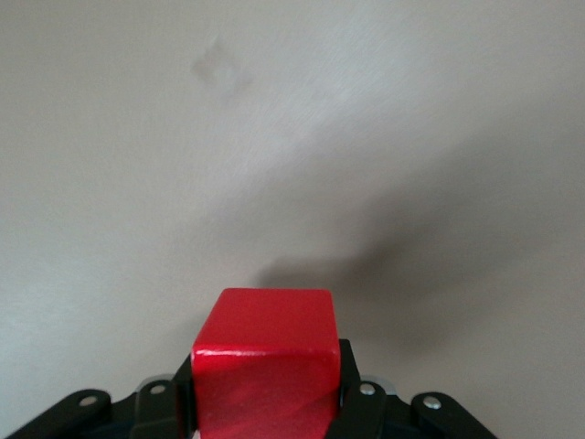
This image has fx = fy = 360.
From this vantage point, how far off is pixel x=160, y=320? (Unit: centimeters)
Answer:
22.7cm
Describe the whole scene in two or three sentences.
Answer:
A glossy red block sits between the two black fingers of a gripper at the bottom of the photo. Behind it is a plain, pale grey surface with a soft dark shadow to the right.
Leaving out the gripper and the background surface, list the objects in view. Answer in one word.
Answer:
Block
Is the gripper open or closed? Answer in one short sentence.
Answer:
The gripper is partly open, with its fingers apart.
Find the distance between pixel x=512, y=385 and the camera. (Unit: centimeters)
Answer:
21.5cm
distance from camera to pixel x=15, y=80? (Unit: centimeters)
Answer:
20.1cm
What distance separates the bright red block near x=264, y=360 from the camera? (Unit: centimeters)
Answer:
11.9cm
